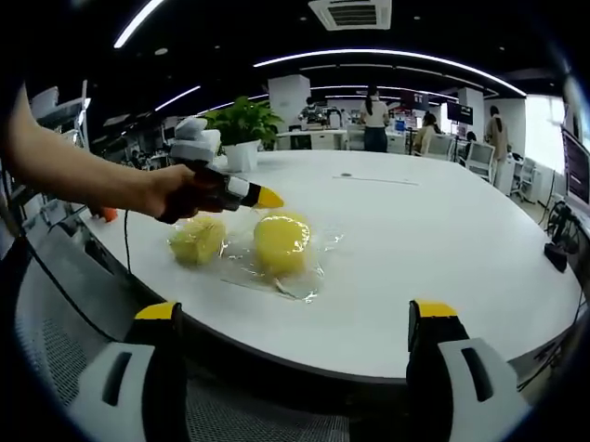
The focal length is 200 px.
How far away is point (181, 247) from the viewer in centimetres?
28.0

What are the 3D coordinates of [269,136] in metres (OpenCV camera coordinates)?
(-0.111, -0.372, 0.805)

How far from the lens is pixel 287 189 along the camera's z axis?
1.824 feet

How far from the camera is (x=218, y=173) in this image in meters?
0.238

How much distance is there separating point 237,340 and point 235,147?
2.373 feet

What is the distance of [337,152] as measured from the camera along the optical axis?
1056 mm

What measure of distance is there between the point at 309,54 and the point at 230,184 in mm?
4428

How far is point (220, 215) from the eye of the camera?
1.461 ft

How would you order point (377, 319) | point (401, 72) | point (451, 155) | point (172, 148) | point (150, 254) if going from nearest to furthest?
point (377, 319) < point (172, 148) < point (150, 254) < point (451, 155) < point (401, 72)

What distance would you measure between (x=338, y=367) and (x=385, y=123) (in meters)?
2.959

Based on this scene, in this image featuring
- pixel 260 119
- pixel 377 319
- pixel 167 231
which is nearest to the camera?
pixel 377 319

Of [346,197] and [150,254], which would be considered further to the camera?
[346,197]

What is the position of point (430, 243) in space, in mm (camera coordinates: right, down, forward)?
(234, 40, 278)

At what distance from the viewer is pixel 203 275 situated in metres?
0.267

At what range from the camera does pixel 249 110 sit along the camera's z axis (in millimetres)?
686

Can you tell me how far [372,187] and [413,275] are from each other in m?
0.356

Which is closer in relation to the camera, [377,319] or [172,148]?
[377,319]

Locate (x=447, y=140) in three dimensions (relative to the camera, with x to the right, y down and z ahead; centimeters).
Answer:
(179.3, -93.8, 163.4)

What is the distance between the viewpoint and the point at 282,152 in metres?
1.190

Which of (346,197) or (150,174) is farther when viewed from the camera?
(346,197)

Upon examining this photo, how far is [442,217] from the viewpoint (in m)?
0.344

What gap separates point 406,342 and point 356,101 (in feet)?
21.689

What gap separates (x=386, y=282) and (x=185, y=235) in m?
0.314
